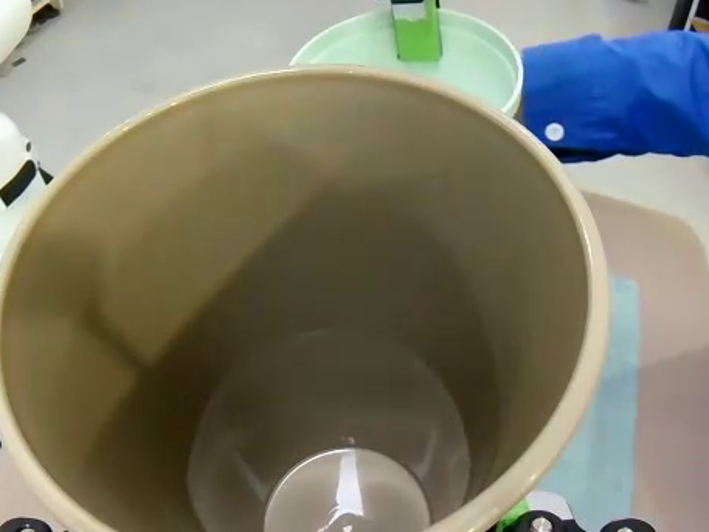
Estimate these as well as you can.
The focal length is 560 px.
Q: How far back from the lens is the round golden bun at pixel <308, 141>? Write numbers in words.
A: No round golden bun in this image.
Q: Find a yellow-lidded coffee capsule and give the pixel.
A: No yellow-lidded coffee capsule in this image.
